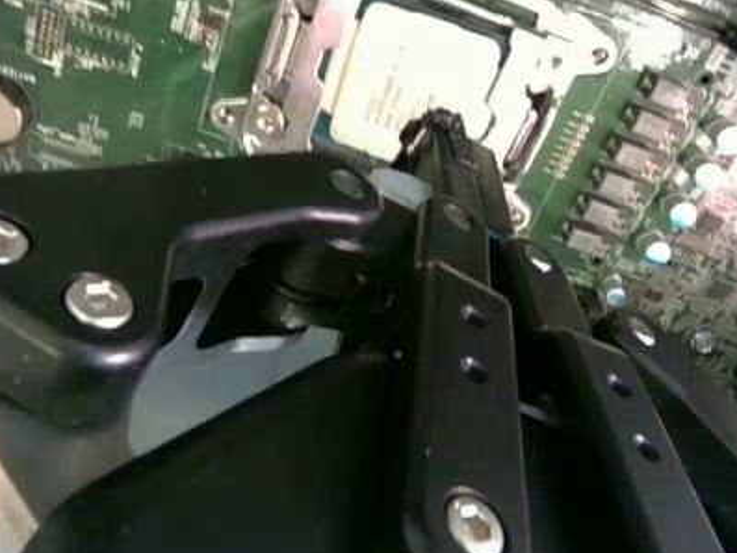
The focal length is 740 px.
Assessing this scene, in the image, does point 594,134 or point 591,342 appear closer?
point 591,342

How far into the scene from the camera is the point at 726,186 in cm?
22.3

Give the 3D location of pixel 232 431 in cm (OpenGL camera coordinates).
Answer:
(-1.3, -1.5, -7.5)

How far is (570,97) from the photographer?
0.210m

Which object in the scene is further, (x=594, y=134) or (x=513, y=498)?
(x=594, y=134)

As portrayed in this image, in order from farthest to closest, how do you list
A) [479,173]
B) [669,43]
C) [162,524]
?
[669,43] > [479,173] > [162,524]

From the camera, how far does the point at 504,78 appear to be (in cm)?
19.9

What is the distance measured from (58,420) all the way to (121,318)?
1.2cm

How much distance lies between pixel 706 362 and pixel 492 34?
0.146m

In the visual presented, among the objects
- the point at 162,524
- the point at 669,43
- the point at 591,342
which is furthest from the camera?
the point at 669,43

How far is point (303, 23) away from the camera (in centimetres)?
19.7

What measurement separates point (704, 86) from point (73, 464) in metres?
0.197

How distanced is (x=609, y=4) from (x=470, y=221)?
0.106m

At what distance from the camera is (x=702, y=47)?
19.9cm

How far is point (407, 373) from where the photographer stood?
86 mm

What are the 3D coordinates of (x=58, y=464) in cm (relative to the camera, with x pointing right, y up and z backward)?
(-2.9, -1.8, -7.2)

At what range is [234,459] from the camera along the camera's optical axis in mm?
72

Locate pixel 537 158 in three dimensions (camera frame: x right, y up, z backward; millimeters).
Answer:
(52, 36, -221)

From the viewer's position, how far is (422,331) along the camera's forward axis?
0.090 meters

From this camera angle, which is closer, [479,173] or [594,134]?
[479,173]

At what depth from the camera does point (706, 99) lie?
208 mm

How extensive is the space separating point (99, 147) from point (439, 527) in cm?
19.6
